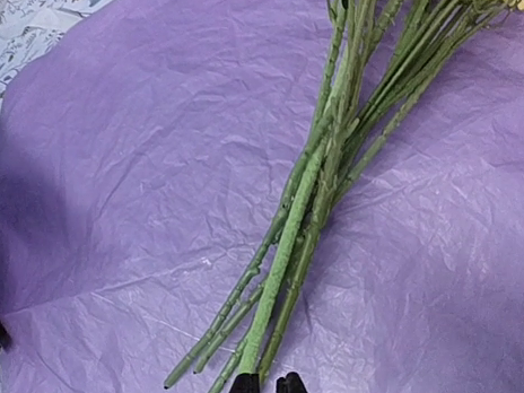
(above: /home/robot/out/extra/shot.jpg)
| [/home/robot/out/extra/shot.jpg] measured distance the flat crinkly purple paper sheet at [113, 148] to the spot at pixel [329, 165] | 0.17m. |
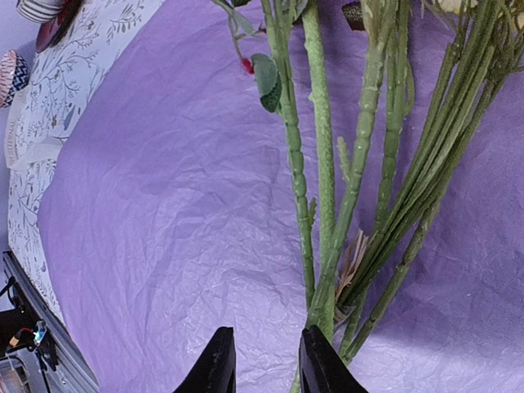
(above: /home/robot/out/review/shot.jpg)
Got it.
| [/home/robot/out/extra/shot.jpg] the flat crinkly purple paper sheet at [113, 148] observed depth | 0.26m. |
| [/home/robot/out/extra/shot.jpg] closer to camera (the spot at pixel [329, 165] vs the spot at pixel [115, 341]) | The spot at pixel [329, 165]. |
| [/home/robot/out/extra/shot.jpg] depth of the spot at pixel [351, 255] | 0.18m. |
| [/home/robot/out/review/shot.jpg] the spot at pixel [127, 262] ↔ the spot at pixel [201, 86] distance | 0.14m. |
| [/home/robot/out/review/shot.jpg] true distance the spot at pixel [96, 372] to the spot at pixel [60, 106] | 0.31m. |
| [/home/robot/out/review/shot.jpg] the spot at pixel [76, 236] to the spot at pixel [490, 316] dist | 0.32m. |
